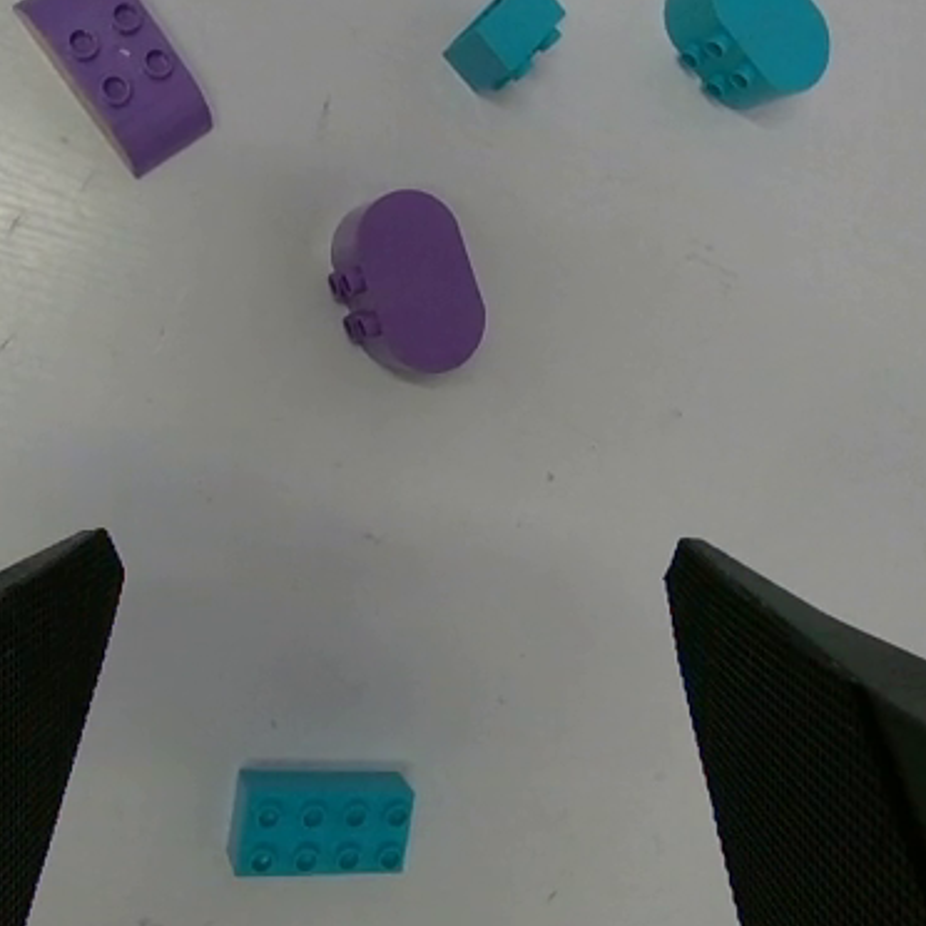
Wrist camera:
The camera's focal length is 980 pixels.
The answer for where the purple curved brick seen at column 120, row 65 is vertically in the image relative to the teal brick seen at column 319, row 817 is up.
The side of the image the purple curved brick seen at column 120, row 65 must move toward to reach the teal brick seen at column 319, row 817 is the right.
